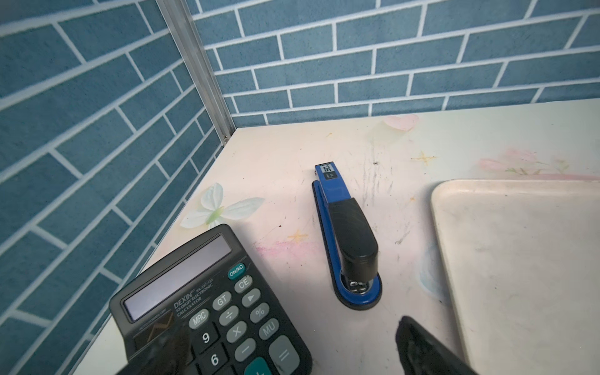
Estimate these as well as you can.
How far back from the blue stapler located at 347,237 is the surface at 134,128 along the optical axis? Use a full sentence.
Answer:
In this image, the surface at 134,128 is behind the blue stapler located at 347,237 by roughly 14.4cm.
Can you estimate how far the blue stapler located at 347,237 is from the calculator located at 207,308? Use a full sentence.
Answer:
A straight line from the calculator located at 207,308 to the blue stapler located at 347,237 would be 13.2cm long.
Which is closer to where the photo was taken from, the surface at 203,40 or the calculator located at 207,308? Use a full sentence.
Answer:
Comparing how far the surface at 203,40 and the calculator located at 207,308 are from the camera, the nearer is the calculator located at 207,308.
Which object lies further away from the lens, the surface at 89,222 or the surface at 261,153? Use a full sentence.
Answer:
Between the surface at 89,222 and the surface at 261,153, the greater distance from the camera belongs to the surface at 261,153.
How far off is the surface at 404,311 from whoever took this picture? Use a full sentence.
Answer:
Relative to the camera, the surface at 404,311 sits at a depth of 17.2cm.
